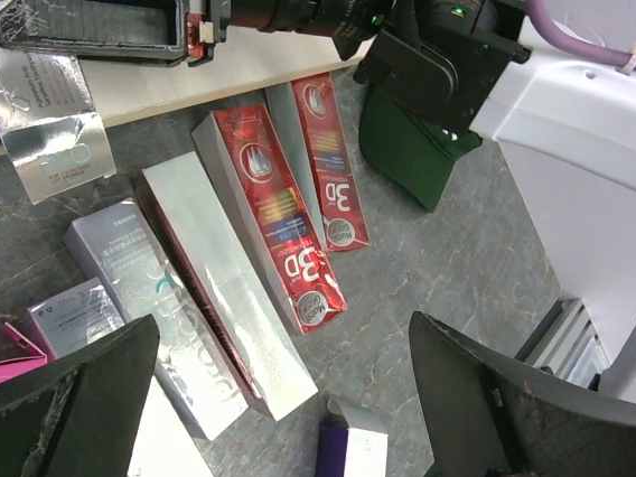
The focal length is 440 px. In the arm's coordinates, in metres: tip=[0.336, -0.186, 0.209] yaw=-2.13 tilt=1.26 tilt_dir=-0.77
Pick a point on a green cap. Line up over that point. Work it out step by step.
Green cap: pixel (407, 148)
Going straight down, the gripper lands at: (129, 371)
Error right in the image ≈ 0.276 m
Error up in the image ≈ 0.261 m
Image right, in the arm's axes = (cos(yaw), sin(yaw)) = (cos(-2.13), sin(-2.13)) = (-0.531, -0.848)
Image up, in the arm's axes = (-sin(yaw), cos(yaw)) = (0.848, -0.531)
Move = error right * image right + error up * image up = 0.276 * (-0.531, -0.848) + 0.261 * (0.848, -0.531) = (0.075, -0.373) m
Target = tip + move = (0.336, -0.186) + (0.075, -0.373) = (0.411, -0.559) m
Distance to move = sqrt(0.075^2 + (-0.373)^2) = 0.380 m
Lined up to begin with (within 0.02 m)? 0.380 >= 0.02, so no
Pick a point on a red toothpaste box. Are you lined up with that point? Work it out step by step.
Red toothpaste box: pixel (237, 142)
Going straight down, the gripper lands at: (129, 371)
Error right in the image ≈ 0.056 m
Error up in the image ≈ 0.182 m
Image right, in the arm's axes = (cos(yaw), sin(yaw)) = (cos(-2.13), sin(-2.13)) = (-0.531, -0.848)
Image up, in the arm's axes = (-sin(yaw), cos(yaw)) = (0.848, -0.531)
Move = error right * image right + error up * image up = 0.056 * (-0.531, -0.848) + 0.182 * (0.848, -0.531) = (0.125, -0.144) m
Target = tip + move = (0.336, -0.186) + (0.125, -0.144) = (0.461, -0.330) m
Distance to move = sqrt(0.125^2 + (-0.144)^2) = 0.191 m
Lined up (within 0.02 m)? 0.191 >= 0.02, so no
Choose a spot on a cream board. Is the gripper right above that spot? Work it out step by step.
Cream board: pixel (254, 61)
Going straight down, the gripper lands at: (129, 371)
Error right in the image ≈ 0.054 m
Error up in the image ≈ 0.243 m
Image right, in the arm's axes = (cos(yaw), sin(yaw)) = (cos(-2.13), sin(-2.13)) = (-0.531, -0.848)
Image up, in the arm's axes = (-sin(yaw), cos(yaw)) = (0.848, -0.531)
Move = error right * image right + error up * image up = 0.054 * (-0.531, -0.848) + 0.243 * (0.848, -0.531) = (0.177, -0.175) m
Target = tip + move = (0.336, -0.186) + (0.177, -0.175) = (0.513, -0.361) m
Distance to move = sqrt(0.177^2 + (-0.175)^2) = 0.249 m
Lined up (within 0.02 m)? 0.249 >= 0.02, so no
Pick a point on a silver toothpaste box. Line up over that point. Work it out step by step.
Silver toothpaste box: pixel (113, 243)
Going straight down, the gripper lands at: (129, 371)
Error right in the image ≈ -0.029 m
Error up in the image ≈ 0.076 m
Image right, in the arm's axes = (cos(yaw), sin(yaw)) = (cos(-2.13), sin(-2.13)) = (-0.531, -0.848)
Image up, in the arm's axes = (-sin(yaw), cos(yaw)) = (0.848, -0.531)
Move = error right * image right + error up * image up = -0.029 * (-0.531, -0.848) + 0.076 * (0.848, -0.531) = (0.080, -0.016) m
Target = tip + move = (0.336, -0.186) + (0.080, -0.016) = (0.416, -0.202) m
Distance to move = sqrt(0.080^2 + (-0.016)^2) = 0.082 m
Lined up to begin with (within 0.02 m)? 0.082 >= 0.02, so no
